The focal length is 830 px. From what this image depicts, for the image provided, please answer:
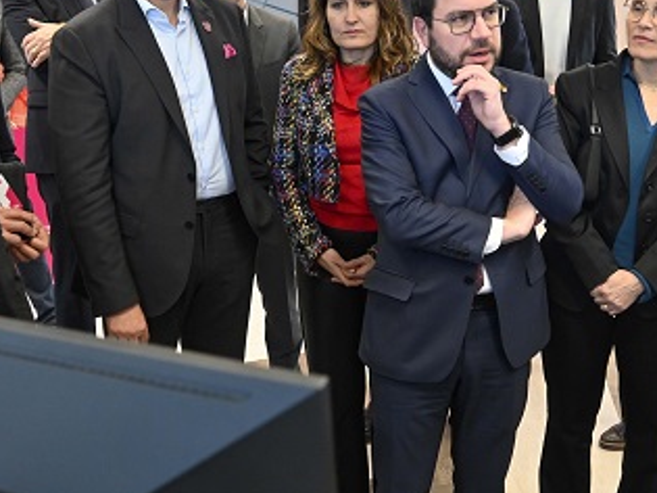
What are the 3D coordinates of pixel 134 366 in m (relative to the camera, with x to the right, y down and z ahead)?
(-0.14, 0.08, 0.59)

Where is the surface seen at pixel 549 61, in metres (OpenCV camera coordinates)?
(0.93, -0.77, 3.41)

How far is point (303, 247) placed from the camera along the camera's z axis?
7.42 feet

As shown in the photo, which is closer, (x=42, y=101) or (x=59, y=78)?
(x=59, y=78)

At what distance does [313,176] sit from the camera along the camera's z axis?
7.38 ft

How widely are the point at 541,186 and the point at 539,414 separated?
1.73 m

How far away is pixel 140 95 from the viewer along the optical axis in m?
2.04

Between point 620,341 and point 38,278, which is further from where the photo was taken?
point 38,278

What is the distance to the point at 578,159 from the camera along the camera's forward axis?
2.02 metres

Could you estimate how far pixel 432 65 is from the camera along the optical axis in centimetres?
183

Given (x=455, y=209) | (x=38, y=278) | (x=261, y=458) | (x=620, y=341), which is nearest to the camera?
(x=261, y=458)

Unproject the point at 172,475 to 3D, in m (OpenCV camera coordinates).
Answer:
(-0.11, 0.16, 0.59)

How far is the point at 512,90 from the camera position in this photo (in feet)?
6.11

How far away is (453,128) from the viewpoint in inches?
71.1

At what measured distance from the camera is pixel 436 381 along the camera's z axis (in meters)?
1.85

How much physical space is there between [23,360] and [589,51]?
3.11m

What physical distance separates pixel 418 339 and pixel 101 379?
1281 millimetres

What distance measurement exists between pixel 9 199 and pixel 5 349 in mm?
1367

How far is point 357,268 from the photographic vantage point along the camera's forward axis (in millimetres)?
2207

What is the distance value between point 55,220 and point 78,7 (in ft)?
3.78

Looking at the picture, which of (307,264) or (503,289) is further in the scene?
(307,264)

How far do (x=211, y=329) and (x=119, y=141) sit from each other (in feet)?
1.99

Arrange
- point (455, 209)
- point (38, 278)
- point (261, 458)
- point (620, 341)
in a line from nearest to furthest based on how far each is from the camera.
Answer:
point (261, 458)
point (455, 209)
point (620, 341)
point (38, 278)
